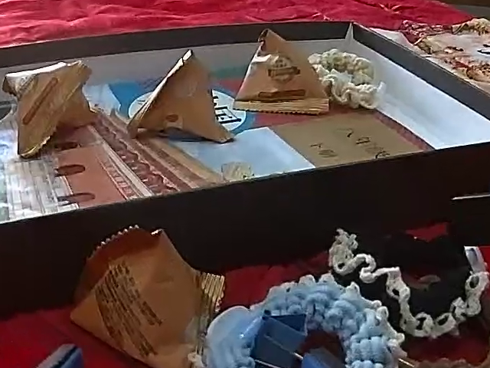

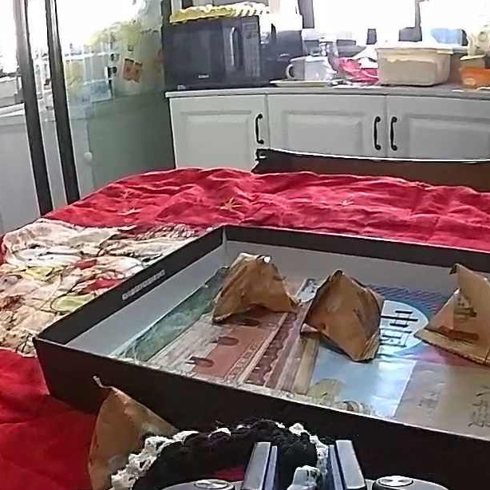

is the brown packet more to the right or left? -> Right.
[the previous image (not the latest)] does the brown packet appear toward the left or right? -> Left.
